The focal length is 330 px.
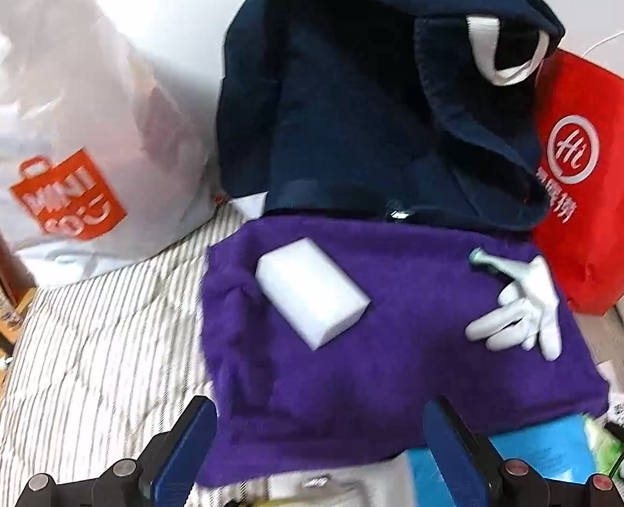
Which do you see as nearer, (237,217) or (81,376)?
(81,376)

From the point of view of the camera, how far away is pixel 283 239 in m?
0.307

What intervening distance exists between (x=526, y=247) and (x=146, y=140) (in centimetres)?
40.2

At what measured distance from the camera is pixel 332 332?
0.792 feet

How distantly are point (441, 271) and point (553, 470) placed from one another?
0.226m

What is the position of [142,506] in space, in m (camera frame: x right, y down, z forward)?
(-0.041, 0.056, 0.051)

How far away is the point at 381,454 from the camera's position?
17.4 centimetres

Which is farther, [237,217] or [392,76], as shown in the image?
[237,217]

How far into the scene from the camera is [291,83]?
0.322 meters

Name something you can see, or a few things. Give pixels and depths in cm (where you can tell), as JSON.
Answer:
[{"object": "white glove", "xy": [524, 312], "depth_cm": 25.3}, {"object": "purple towel", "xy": [379, 349], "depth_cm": 25.6}, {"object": "navy garment", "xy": [368, 119], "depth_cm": 33.9}, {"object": "white sponge block", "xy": [312, 293], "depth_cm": 24.5}, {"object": "white Miniso bag", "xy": [58, 146]}, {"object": "red paper bag", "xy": [619, 178]}]

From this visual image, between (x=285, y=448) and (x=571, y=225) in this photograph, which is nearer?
(x=285, y=448)

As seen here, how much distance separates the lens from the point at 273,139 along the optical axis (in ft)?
1.117

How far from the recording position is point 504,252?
0.327m

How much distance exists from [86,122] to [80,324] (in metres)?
0.193

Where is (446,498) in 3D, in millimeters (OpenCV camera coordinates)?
(73, 127, 128)

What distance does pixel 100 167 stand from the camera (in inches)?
8.28

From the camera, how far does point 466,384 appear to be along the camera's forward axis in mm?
235

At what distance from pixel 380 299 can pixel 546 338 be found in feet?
0.549
